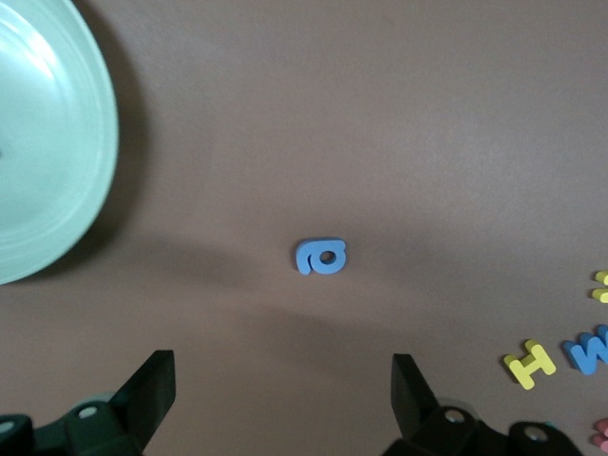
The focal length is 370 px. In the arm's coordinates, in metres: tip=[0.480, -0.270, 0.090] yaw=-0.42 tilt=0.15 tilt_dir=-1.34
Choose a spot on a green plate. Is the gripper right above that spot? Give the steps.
Green plate: at (58, 102)
Where the gripper would land: (279, 292)
Offset right in the image ≈ -0.126 m
Offset up in the image ≈ 0.128 m
Image right, in the arm's axes = (cos(yaw), sin(yaw)) = (cos(-0.42), sin(-0.42)) = (0.913, -0.408)
Image up, in the arm's axes = (-sin(yaw), cos(yaw)) = (0.408, 0.913)
Move = offset right × image right + offset up × image up = -0.126 × (0.913, -0.408) + 0.128 × (0.408, 0.913) = (-0.063, 0.168) m
Goal = tip + move = (0.480, -0.270) + (-0.063, 0.168) = (0.417, -0.102) m
Distance to move = √((-0.063)² + 0.168²) = 0.179 m
Lined up (within 0.02 m)? 0.179 ≥ 0.02, so no
